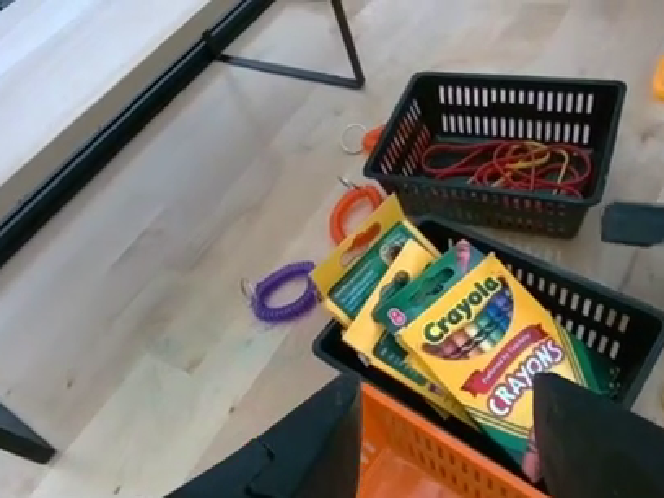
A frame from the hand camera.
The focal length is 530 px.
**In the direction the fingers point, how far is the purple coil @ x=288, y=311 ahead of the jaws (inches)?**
9.6 in from the fingertips.

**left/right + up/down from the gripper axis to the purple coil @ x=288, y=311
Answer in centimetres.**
In the tool frame, pointing the fingers straight at the purple coil @ x=288, y=311 calls for a shift of 8.6 cm to the left and 7.9 cm down.

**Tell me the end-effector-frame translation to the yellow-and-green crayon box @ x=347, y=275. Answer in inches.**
Move the gripper 1.5 in to the left, 1.3 in down and 7.1 in forward.

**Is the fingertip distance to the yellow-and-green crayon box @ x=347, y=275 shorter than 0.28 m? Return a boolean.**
true

